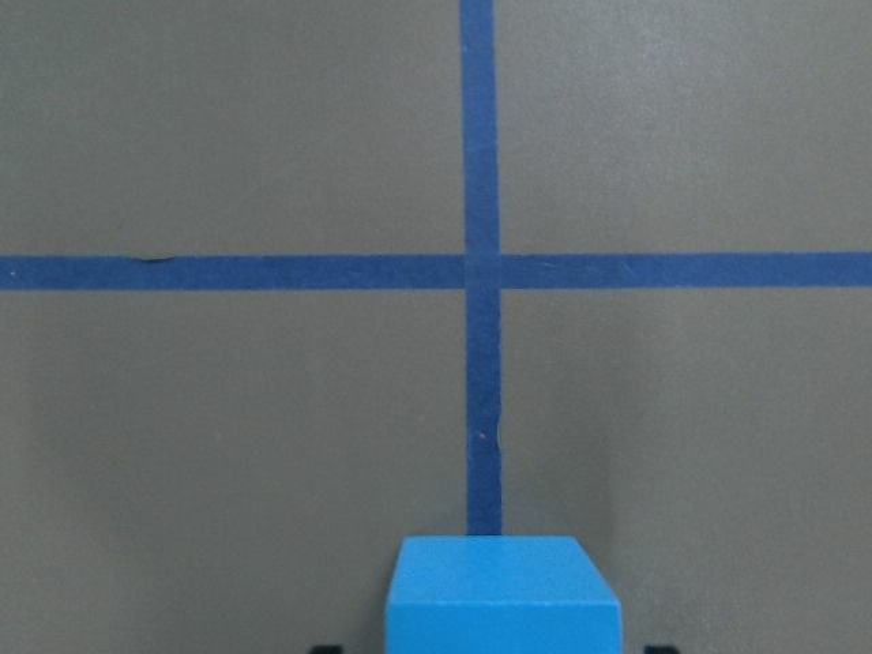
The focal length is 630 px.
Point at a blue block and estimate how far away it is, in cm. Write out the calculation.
Pixel: (468, 593)
Opposite edges: (390, 595), (613, 595)
Apparent size = 613 - 390 = 223 px
Physical size: about 4.6 cm
Distance = focal length * physical size / apparent size = 630 * 4.6 / 223 = 13.0 cm
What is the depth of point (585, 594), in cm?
13.0
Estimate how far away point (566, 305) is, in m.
0.181
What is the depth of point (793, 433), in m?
0.178
